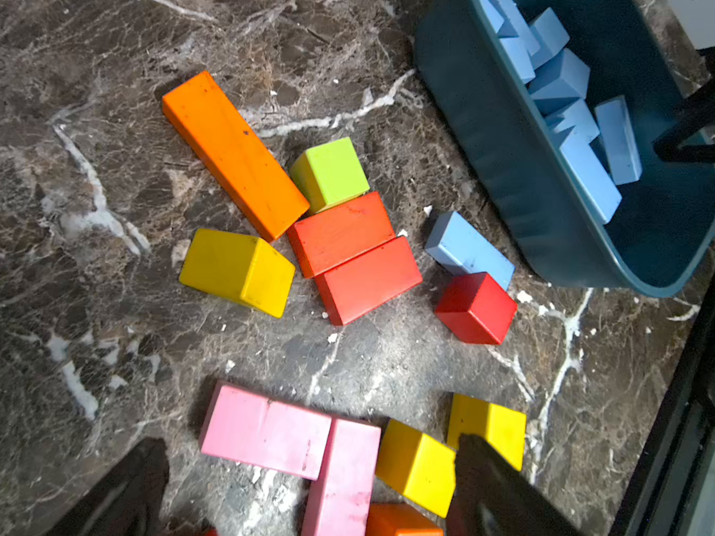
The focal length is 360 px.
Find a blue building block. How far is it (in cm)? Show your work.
Position in the image: (614, 115)
Edge pixels: (607, 100), (629, 182)
Size in pixels = √((629 - 607)² + (182 - 100)²) = 85 px
Real size ≈ 6.2 cm
Depth = focal length · real size / size in pixels = 360 · 6.2 / 85 = 26.3 cm
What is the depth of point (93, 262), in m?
0.17
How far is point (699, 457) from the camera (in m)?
0.31
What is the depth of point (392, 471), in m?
0.19
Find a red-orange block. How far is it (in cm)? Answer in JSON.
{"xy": [351, 227], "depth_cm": 20.4}
